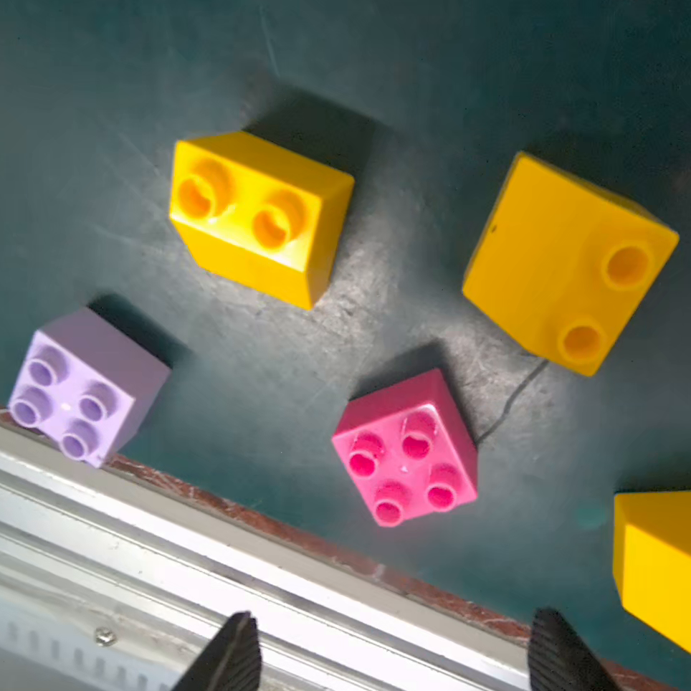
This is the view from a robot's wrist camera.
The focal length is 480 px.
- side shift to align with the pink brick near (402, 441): Right by 0.2in
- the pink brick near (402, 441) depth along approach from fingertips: 1.9in
